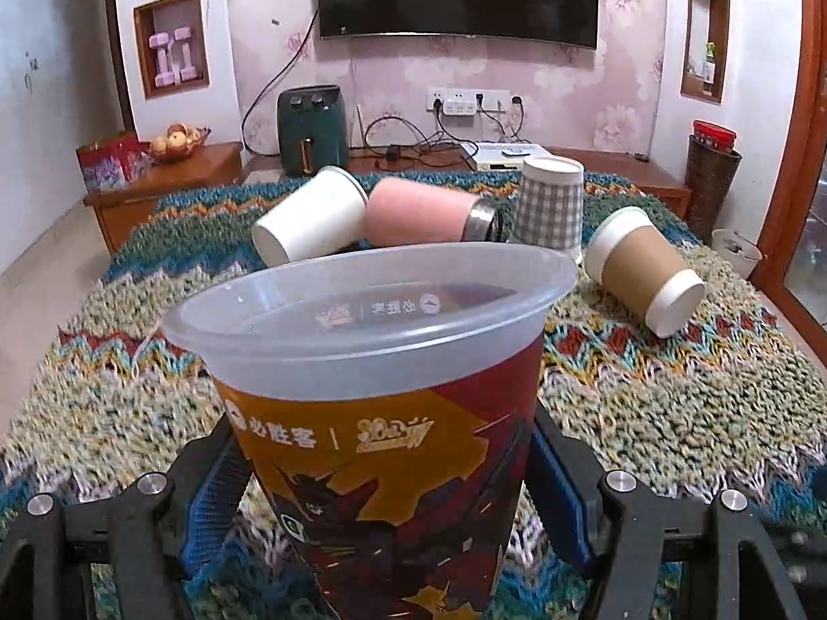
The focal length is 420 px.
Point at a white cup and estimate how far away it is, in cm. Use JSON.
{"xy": [310, 222], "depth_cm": 32.1}
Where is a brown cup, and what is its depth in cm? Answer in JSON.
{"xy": [645, 269], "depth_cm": 24.9}
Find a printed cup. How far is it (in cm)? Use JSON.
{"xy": [382, 448], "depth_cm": 6.6}
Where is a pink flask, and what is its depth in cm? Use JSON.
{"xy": [429, 211], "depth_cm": 31.6}
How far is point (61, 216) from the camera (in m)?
2.00
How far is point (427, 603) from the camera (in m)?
0.08
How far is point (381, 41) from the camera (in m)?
1.35
